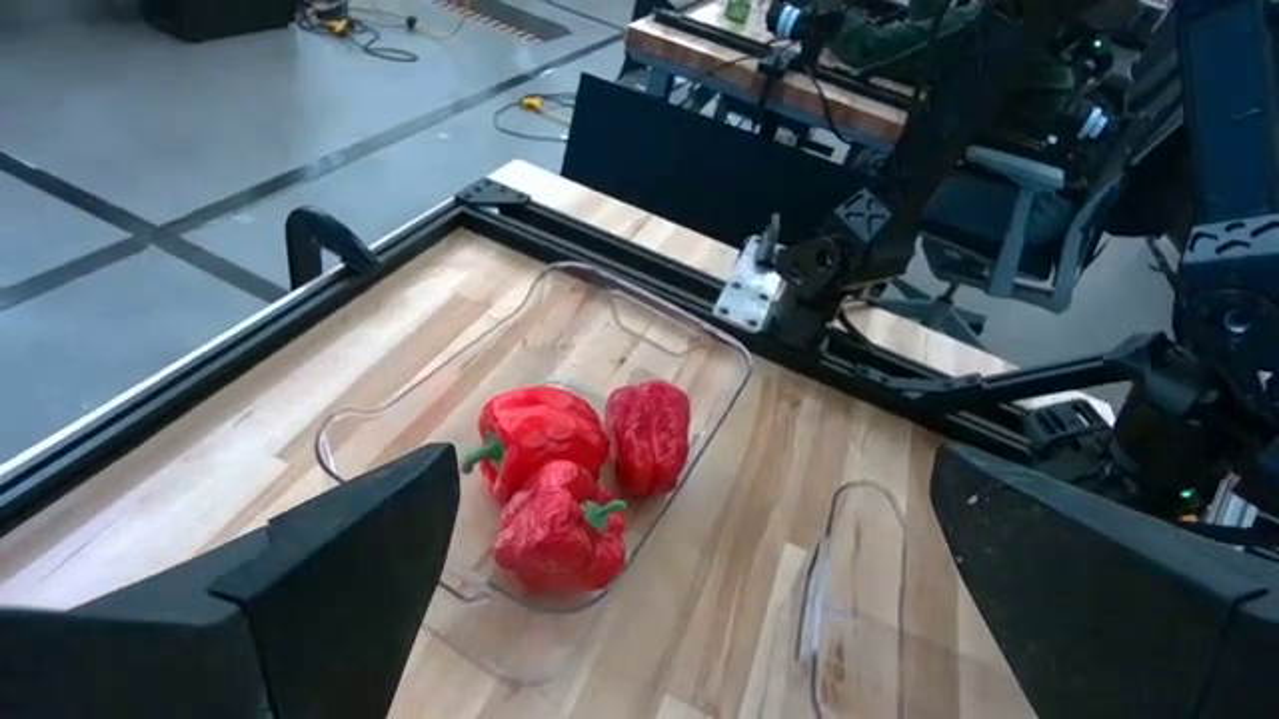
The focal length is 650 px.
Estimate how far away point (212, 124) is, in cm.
235.7
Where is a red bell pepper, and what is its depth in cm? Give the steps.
Location: (646, 412)
Opposite edges: (642, 385), (663, 493)
Span in the image = √((663 − 642)² + (493 − 385)²) = 110 px
True span ≈ 7.7 cm
Distance from the camera = focal length × true span ÷ span in the image = 650 × 7.7 ÷ 110 = 45.5 cm
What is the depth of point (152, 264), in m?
1.740
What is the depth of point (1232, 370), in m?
0.350
